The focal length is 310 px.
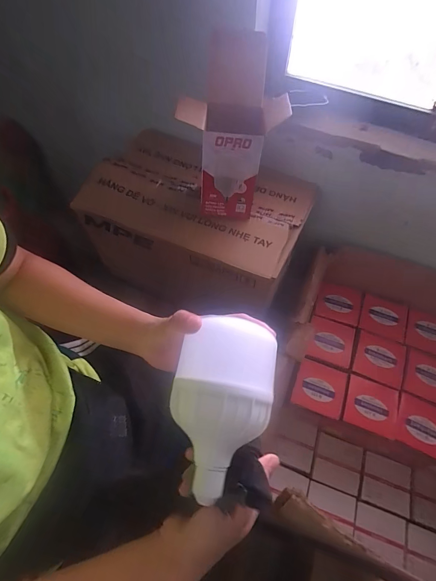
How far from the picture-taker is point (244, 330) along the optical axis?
0.301 meters

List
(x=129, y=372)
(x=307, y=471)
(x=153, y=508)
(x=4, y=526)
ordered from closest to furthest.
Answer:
(x=4, y=526)
(x=153, y=508)
(x=129, y=372)
(x=307, y=471)

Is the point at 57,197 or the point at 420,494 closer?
the point at 420,494

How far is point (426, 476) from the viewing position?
804 mm

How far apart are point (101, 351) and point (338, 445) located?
68.5 centimetres

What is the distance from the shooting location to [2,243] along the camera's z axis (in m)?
0.358

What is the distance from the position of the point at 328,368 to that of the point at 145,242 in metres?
0.543

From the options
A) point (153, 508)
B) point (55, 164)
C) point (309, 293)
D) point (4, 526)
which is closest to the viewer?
point (4, 526)

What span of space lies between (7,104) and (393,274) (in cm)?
143.5

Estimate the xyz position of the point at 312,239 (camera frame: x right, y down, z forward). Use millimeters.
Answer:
(261, -141, 862)

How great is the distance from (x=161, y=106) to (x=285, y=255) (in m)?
0.555

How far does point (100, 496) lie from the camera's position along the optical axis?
0.401m

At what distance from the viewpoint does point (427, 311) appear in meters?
0.857

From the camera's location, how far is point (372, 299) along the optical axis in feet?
2.943

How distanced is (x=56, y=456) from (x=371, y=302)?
0.836 m

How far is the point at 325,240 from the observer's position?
0.848 metres

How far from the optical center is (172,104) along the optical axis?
31.78 inches

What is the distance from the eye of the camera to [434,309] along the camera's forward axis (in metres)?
0.848

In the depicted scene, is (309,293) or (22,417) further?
(309,293)

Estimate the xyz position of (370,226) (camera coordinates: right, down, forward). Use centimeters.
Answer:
(36.9, -15.5, 75.5)

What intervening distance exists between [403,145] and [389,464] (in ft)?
2.557

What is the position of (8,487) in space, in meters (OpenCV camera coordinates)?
(-0.200, 0.189, 0.298)

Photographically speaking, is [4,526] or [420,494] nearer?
[4,526]
